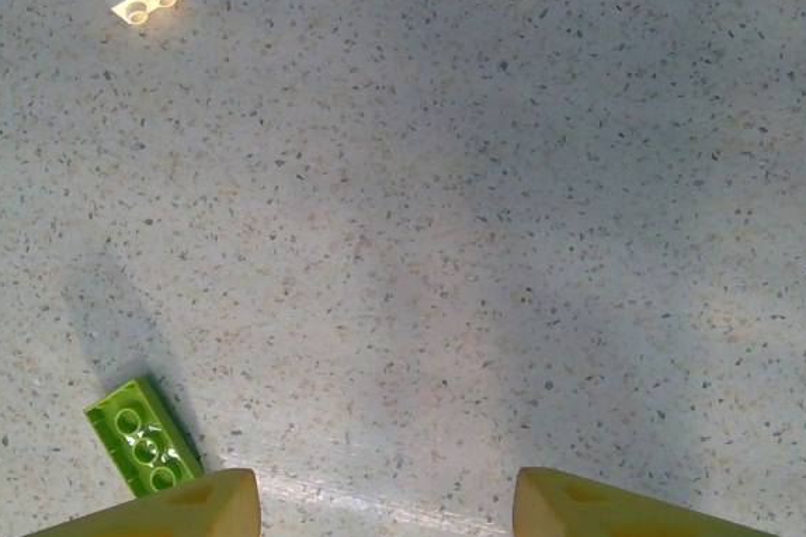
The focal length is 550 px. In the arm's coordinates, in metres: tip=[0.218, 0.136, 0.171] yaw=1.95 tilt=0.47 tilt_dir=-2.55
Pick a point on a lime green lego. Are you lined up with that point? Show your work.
Lime green lego: pixel (142, 440)
Going straight down, the gripper lands at: (421, 366)
Error right in the picture ≈ -0.132 m
Error up in the picture ≈ -0.035 m
Picture right, in the arm's axes = (cos(yaw), sin(yaw)) = (cos(1.95), sin(1.95)) = (-0.370, 0.929)
Picture up, in the arm's axes = (-sin(yaw), cos(yaw)) = (-0.929, -0.370)
Move = error right * picture right + error up * picture up = -0.132 * (-0.370, 0.929) + (-0.035) * (-0.929, -0.370) = (0.081, -0.110) m
Target = tip + move = (0.218, 0.136) + (0.081, -0.110) = (0.299, 0.026) m
Distance to move = sqrt(0.081^2 + (-0.110)^2) = 0.137 m
Lined up (within 0.02 m)? 0.137 >= 0.02, so no
